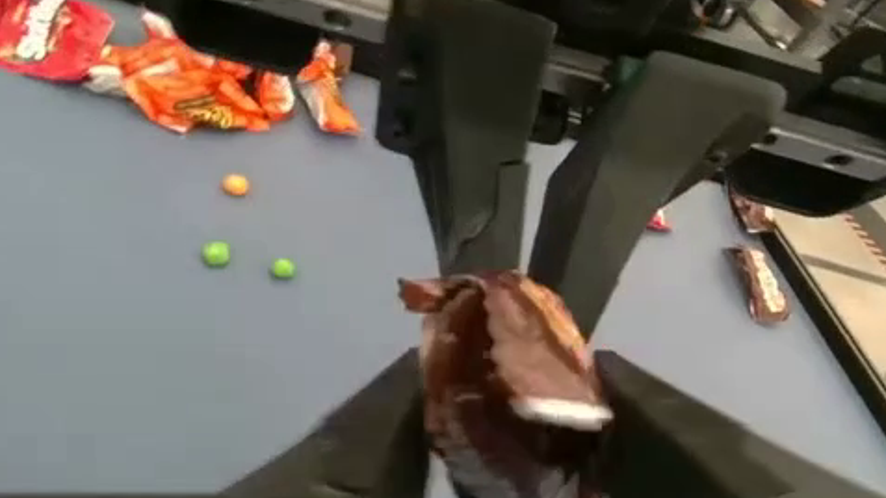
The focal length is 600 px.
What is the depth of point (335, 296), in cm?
35.6
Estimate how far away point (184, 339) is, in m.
0.297
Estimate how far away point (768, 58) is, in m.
0.127
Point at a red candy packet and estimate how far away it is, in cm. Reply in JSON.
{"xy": [30, 28], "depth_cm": 36.6}
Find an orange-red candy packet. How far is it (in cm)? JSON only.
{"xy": [335, 119], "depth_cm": 44.3}
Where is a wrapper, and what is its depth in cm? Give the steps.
Position in the image: (517, 411)
Edge pixels: (426, 422), (600, 389)
Size in pixels = √((600 - 426)² + (422 - 389)²) = 177 px
Actual size ≈ 2.5 cm
Distance = focal length × actual size / size in pixels = 600 × 2.5 / 177 = 8.5 cm
